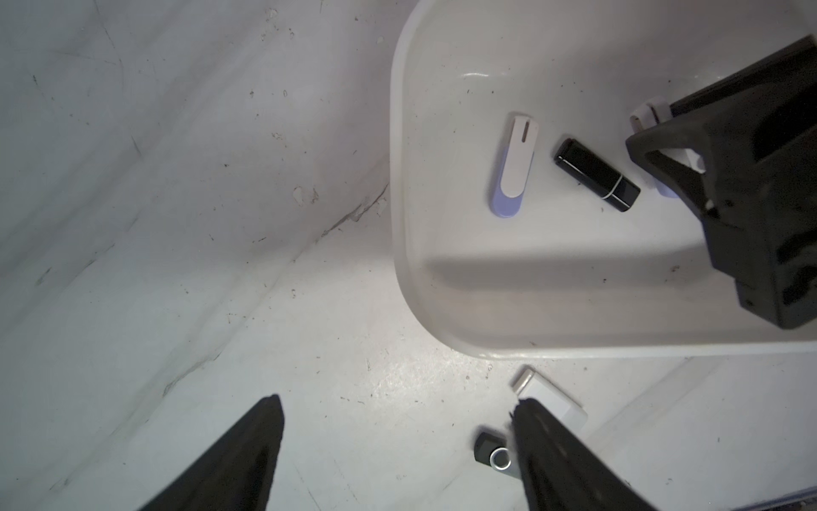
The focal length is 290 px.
The maximum extent of the black capped drive is roughly six centimetres.
Measured from the camera, the black capped drive is eighteen centimetres away.
